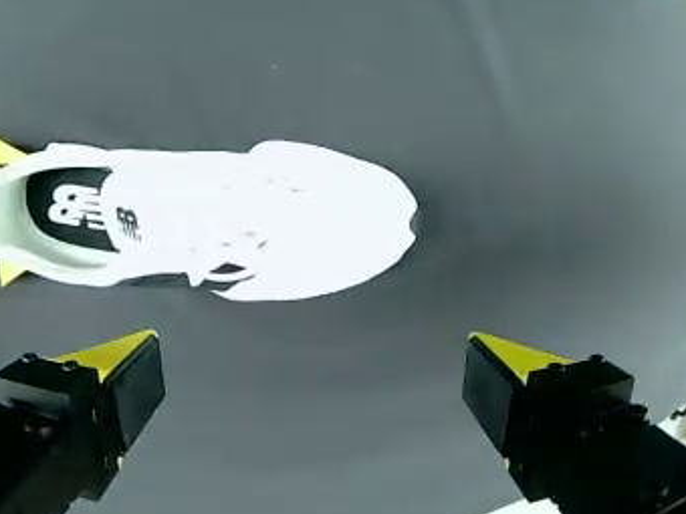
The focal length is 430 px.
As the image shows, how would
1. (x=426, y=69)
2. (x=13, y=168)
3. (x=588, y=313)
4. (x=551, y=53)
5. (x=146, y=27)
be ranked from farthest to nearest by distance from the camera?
(x=588, y=313) → (x=551, y=53) → (x=426, y=69) → (x=146, y=27) → (x=13, y=168)

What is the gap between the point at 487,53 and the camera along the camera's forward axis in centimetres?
32.9

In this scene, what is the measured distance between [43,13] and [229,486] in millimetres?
447

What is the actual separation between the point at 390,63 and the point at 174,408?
1.103 feet

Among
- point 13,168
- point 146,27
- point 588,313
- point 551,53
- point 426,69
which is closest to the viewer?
point 13,168

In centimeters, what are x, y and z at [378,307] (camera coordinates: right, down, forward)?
(2.9, 4.2, 34.6)

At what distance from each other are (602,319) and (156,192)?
462 millimetres

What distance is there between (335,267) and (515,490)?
1.322 feet

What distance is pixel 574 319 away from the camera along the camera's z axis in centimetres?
40.6

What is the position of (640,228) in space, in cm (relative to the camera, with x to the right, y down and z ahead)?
(35.3, -1.7, 41.4)

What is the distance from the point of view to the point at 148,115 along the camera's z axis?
0.907ft

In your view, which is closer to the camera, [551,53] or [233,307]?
[233,307]

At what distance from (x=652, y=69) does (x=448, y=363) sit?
16.92 inches

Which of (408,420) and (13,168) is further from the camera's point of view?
(408,420)

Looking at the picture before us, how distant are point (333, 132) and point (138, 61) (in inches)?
6.36

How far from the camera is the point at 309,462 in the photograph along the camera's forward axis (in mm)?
362

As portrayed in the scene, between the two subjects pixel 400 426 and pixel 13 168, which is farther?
pixel 400 426

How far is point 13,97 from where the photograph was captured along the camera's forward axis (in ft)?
0.802

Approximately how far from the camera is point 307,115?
0.304 meters

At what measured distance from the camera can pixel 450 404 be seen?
38.4cm

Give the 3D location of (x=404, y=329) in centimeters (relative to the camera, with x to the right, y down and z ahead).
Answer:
(5.2, 6.3, 35.6)

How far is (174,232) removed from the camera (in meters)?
0.226

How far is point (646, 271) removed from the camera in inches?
16.91
